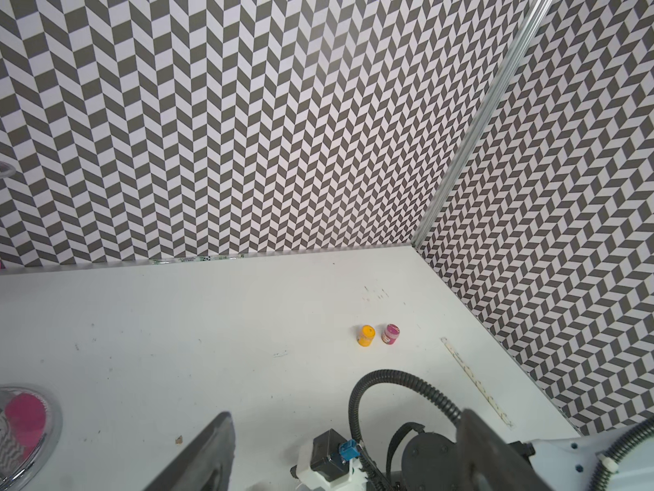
Is the spot at pixel (120, 161) located more distant from the camera compared to the spot at pixel (430, 257)? Write 1 for yes and 0 for no.
Answer:
0
Quick one: the spot at pixel (419, 261) or the spot at pixel (124, 105), which is farther out from the camera?
Answer:
the spot at pixel (419, 261)
How far back is the spot at pixel (512, 357) relative to the spot at pixel (23, 339), as seen by the camera (metres)?
Answer:
0.291 meters
